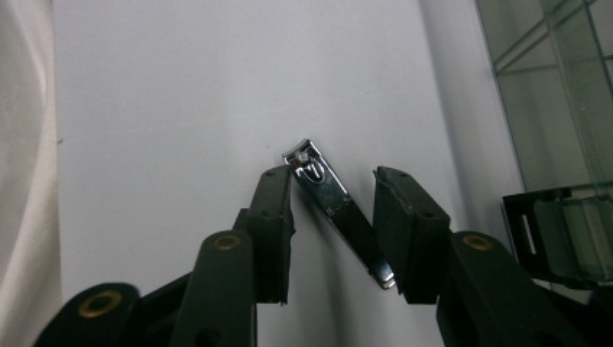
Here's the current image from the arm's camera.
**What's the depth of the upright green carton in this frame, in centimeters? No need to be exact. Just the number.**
Not found.

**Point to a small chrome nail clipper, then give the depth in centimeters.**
340,210, 11 cm

